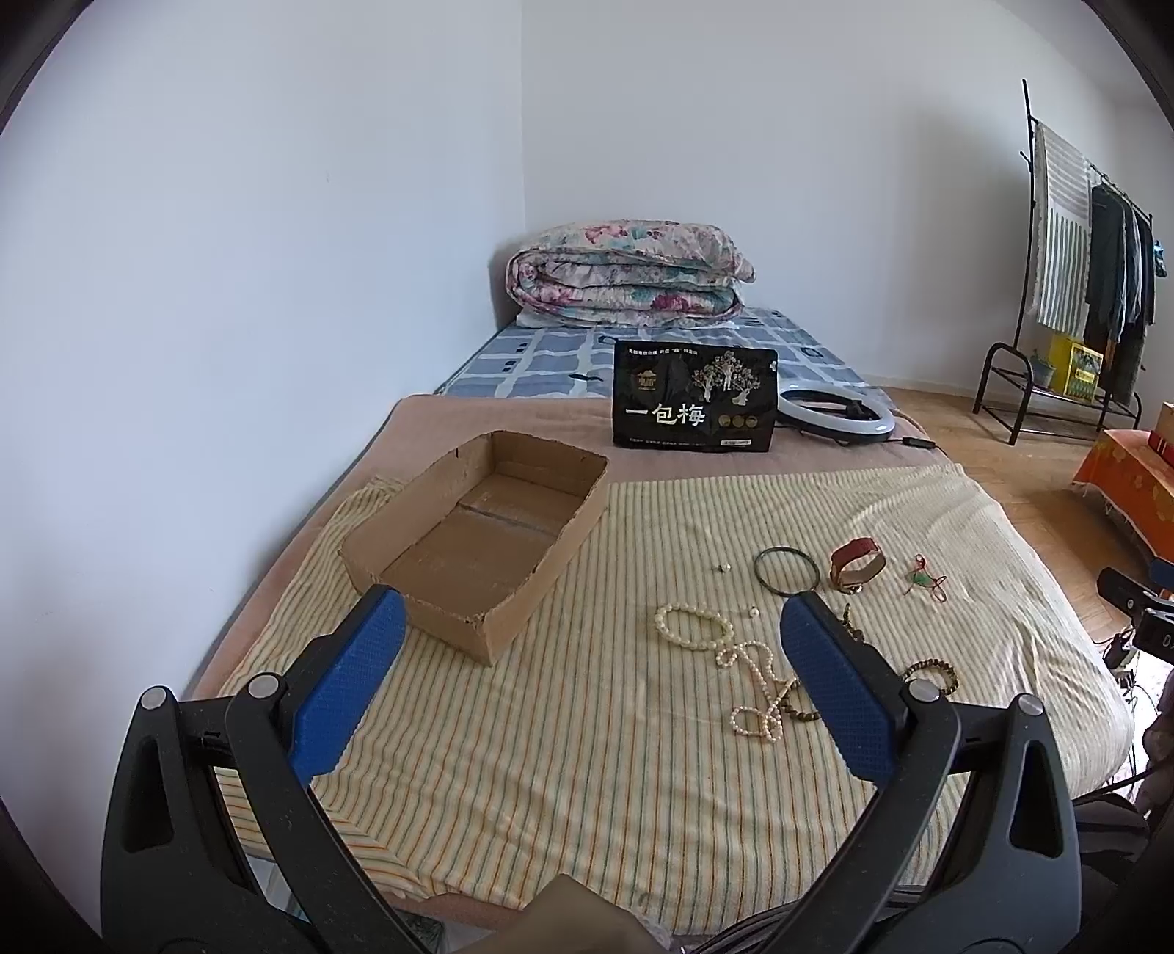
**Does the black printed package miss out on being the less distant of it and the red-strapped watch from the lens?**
yes

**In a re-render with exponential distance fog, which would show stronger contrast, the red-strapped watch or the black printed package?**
the red-strapped watch

